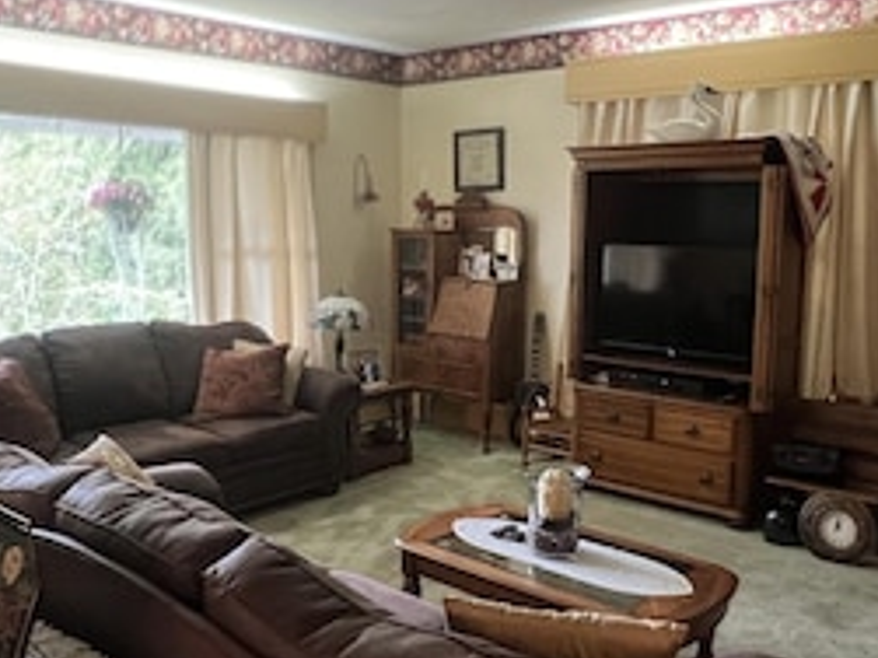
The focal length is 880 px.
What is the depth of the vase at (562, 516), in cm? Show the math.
Endpoints: (565, 465), (551, 556)
True span ~ 29.4 cm
Apparent span = sqrt((565 - 551)**2 + (556 - 465)**2) = 92 px
Distance = focal length * true span / apparent span = 880 * 29.4 / 92 = 281.2 cm
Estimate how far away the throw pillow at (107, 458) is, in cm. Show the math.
Endpoints: (72, 456), (154, 484)
True span ~ 25.4 cm
Apparent span = sqrt((154 - 72)**2 + (484 - 456)**2) = 87 px
Distance = focal length * true span / apparent span = 880 * 25.4 / 87 = 256.9 cm
